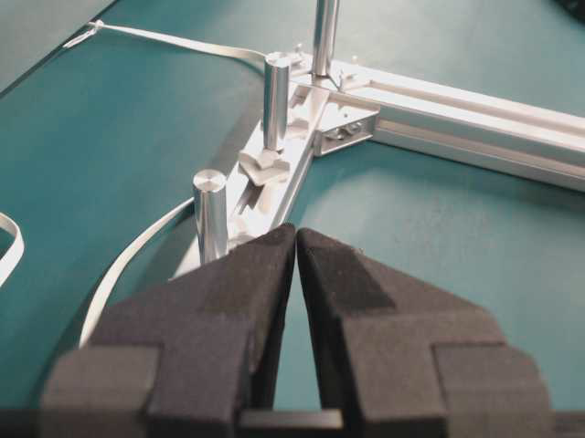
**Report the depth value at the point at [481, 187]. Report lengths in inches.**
I'd estimate 12.9 in.

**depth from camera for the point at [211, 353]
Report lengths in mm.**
About 89 mm.

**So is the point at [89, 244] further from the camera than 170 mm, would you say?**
yes

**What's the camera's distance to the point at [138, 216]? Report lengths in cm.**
29.9 cm.

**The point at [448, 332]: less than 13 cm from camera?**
yes

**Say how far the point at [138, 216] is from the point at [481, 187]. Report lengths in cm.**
My estimate is 19.0 cm.

